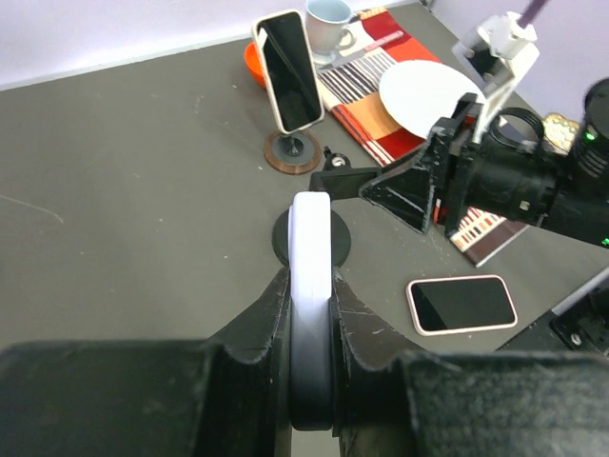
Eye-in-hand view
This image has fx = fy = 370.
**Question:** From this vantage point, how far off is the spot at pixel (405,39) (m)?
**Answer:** 0.806 m

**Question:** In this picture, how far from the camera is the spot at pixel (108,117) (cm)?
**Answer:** 58.8 cm

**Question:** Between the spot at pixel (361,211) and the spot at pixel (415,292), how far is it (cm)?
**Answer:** 14.6 cm

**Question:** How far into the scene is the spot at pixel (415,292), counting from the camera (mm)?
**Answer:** 510 mm

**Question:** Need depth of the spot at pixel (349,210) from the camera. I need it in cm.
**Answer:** 57.2 cm

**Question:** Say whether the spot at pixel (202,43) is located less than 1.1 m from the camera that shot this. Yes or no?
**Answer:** yes

